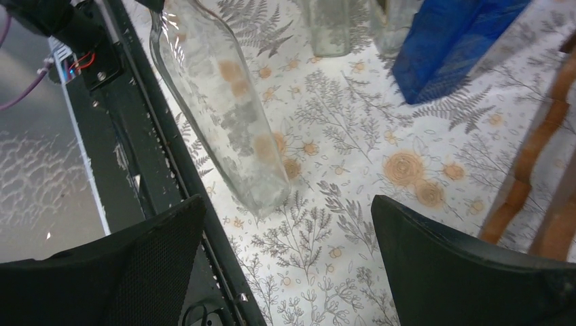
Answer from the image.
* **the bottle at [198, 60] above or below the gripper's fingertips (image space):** above
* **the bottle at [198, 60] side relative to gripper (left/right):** left
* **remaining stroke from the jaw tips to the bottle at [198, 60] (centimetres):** 10.5
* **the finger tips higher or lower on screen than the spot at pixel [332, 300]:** higher
